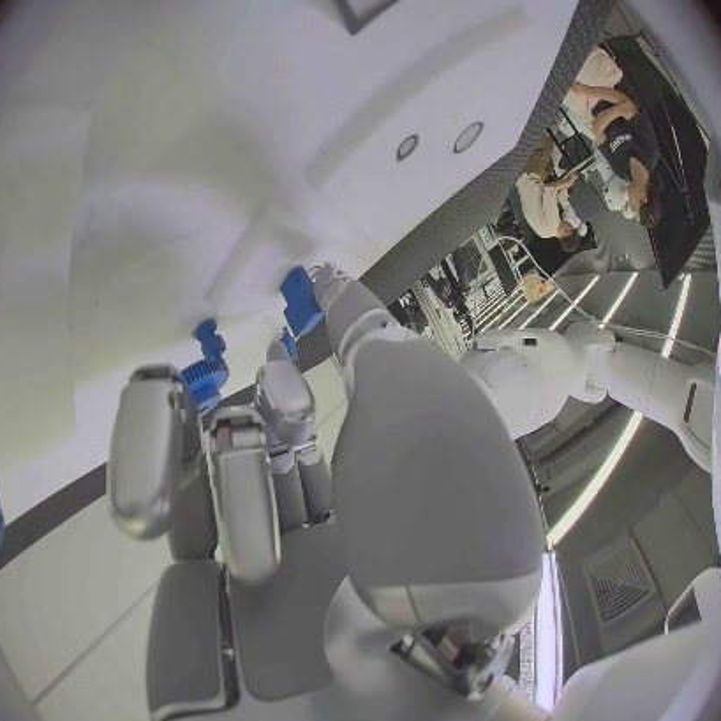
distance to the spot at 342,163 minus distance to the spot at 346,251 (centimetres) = -7.8
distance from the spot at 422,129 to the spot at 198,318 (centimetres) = 13.1
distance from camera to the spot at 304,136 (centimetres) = 6.6
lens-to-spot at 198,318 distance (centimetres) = 10.6
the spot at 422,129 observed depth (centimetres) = 8.9
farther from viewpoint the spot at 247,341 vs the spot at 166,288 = spot at 247,341
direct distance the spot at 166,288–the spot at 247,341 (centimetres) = 11.0
